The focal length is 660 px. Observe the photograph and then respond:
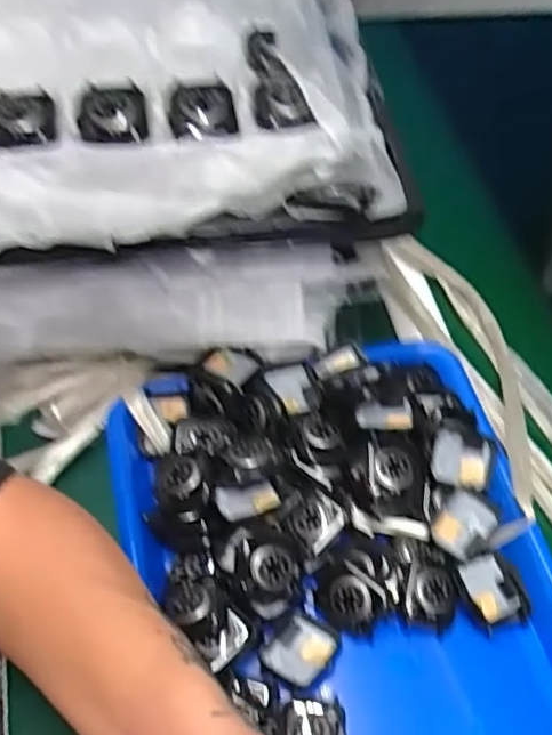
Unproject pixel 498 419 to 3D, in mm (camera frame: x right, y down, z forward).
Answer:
(160, 40, 467)

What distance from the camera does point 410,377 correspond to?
0.475m

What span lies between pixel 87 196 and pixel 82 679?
0.271 meters

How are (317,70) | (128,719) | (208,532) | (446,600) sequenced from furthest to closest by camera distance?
(317,70) > (208,532) > (446,600) > (128,719)

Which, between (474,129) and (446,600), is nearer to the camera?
(446,600)

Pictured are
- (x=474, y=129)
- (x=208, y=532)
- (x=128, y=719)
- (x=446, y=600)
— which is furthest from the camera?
(x=474, y=129)

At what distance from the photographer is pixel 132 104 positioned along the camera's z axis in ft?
1.474

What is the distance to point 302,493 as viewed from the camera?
16.41 inches

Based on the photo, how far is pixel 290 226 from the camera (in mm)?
437

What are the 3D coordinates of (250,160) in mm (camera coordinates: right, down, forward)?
(-9, -103, 428)

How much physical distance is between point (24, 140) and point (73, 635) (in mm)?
284

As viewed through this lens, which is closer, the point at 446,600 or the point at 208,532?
the point at 446,600

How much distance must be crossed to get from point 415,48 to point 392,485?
2.160 ft

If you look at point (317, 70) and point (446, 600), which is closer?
point (446, 600)

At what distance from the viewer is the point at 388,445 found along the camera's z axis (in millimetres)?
420

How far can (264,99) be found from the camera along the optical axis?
0.459 metres

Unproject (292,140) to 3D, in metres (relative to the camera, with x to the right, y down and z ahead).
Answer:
(0.014, -0.115, 0.435)

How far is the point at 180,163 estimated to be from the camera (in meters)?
0.429

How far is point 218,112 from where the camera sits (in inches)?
17.72

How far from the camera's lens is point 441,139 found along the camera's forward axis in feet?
2.977

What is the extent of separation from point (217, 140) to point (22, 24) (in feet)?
0.526

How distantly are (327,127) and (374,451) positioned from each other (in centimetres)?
18.3

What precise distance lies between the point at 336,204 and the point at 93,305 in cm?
16.0
